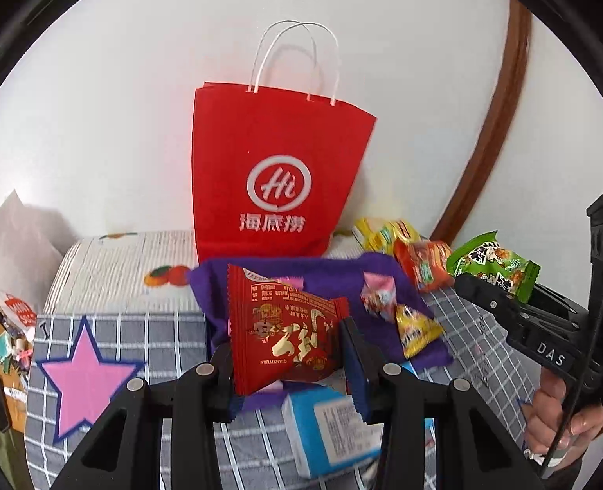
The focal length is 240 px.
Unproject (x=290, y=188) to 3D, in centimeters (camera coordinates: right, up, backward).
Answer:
(-1.4, 7.5, -31.3)

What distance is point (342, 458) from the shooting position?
0.149 metres

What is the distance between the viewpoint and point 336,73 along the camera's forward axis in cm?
32.5

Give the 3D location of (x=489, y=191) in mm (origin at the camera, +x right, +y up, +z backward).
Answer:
(545, 167, -527)

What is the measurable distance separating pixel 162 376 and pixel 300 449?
17.5 cm

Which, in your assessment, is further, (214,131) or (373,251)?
(373,251)

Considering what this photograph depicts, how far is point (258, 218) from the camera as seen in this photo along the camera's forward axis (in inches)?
13.27

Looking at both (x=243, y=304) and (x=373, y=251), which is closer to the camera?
(x=243, y=304)

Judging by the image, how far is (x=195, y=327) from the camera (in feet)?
0.914

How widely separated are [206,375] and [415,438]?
6.8 cm

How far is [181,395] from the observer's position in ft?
0.183

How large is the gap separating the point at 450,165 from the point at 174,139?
2.133 ft

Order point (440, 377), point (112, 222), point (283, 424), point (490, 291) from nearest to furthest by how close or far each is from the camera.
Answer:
point (490, 291) < point (283, 424) < point (440, 377) < point (112, 222)

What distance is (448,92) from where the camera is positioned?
0.388m

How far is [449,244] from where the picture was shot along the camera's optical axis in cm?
68.2

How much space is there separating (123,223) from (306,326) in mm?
445

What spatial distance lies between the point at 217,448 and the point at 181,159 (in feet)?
1.341

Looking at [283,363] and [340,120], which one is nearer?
[283,363]

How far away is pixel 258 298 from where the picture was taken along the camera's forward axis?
0.094 metres

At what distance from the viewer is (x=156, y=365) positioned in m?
0.222

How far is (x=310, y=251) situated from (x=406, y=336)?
0.693 ft

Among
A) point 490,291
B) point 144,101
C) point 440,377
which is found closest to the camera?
point 490,291

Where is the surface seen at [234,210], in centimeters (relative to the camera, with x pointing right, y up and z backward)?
(-9.1, 4.7, -31.7)
